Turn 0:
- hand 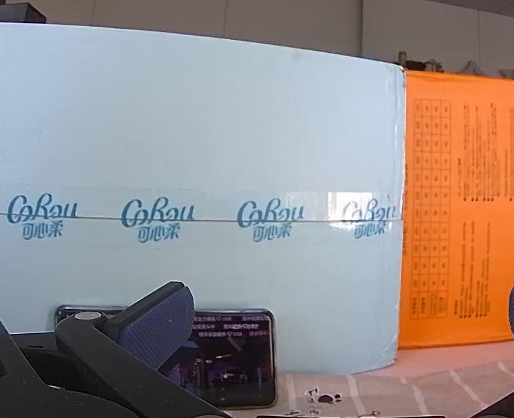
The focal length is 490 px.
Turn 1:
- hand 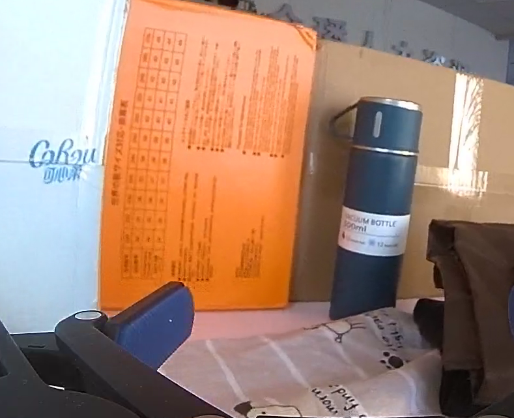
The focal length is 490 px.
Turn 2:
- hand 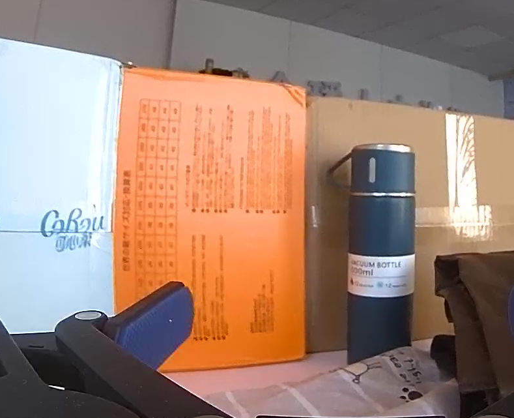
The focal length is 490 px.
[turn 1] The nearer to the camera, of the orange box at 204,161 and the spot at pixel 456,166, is the orange box at 204,161.
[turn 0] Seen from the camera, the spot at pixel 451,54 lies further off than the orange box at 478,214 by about 3547 mm.
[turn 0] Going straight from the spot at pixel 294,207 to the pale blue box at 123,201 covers 134 mm.
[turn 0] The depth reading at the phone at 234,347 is 349 mm.
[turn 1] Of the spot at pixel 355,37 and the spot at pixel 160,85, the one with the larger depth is the spot at pixel 355,37.
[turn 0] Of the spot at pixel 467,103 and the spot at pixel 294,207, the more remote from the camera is the spot at pixel 467,103.
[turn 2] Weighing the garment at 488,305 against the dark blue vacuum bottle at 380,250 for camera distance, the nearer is the garment.
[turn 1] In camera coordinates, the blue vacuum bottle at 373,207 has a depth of 440 mm.
